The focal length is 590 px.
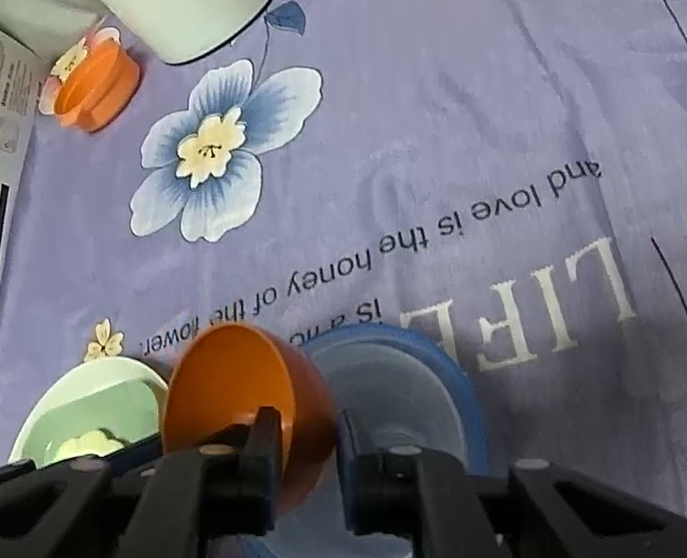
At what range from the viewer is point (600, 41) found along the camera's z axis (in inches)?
11.12

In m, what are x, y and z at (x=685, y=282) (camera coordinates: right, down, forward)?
(0.141, 0.001, 0.210)

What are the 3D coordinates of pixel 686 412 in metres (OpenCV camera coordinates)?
(0.131, 0.050, 0.190)

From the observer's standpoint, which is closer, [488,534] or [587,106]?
[488,534]

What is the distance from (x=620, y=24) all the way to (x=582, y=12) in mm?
27

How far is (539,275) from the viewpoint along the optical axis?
0.809ft

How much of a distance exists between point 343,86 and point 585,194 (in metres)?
0.18

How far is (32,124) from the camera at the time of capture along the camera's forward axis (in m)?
0.56

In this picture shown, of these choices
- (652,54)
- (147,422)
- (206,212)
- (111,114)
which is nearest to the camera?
(652,54)

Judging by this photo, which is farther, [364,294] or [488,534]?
[364,294]

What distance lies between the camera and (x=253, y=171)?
1.227ft

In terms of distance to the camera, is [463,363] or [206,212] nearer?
[463,363]

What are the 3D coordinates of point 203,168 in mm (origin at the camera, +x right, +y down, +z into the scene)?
(-100, -79, 403)

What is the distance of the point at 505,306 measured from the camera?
0.25m

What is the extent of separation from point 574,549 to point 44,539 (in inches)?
2.59

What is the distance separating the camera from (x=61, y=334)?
1.324 feet

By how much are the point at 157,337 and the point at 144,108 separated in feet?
0.80

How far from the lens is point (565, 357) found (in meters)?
0.23

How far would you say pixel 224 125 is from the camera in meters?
0.41

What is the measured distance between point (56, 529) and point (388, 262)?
23.5cm

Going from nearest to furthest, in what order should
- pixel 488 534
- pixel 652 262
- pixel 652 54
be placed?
pixel 488 534 < pixel 652 262 < pixel 652 54

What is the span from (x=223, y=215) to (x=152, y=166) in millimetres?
111

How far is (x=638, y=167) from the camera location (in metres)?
0.24
